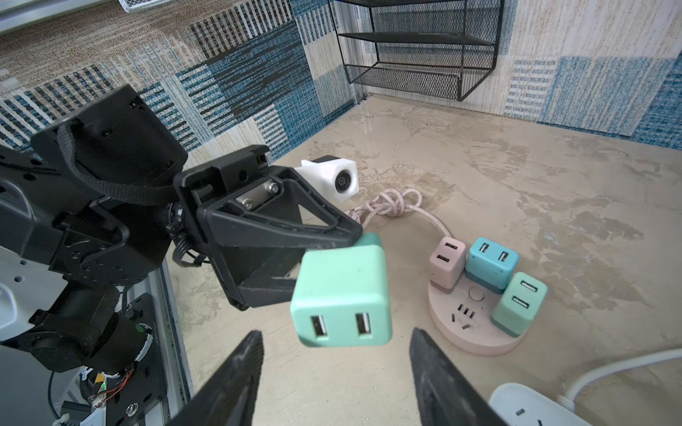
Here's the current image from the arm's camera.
The fingertips would draw even with the round pink power strip at (476, 332) after a forward move of 102 millimeters.
To line up with the round pink power strip at (476, 332), the gripper must shift right.
Out of the green adapter at (519, 302) and the plug at (343, 295), the TCP is closer to the plug.
The distance from the fingertips to the blue adapter at (490, 263) is 212 millimeters.
Relative to the jaws, the side-to-side position of the pink adapter at (447, 258) is 119 millimeters to the right.
In the gripper's forward direction, the gap from the tips to the pink adapter at (447, 258) measures 144 millimeters.
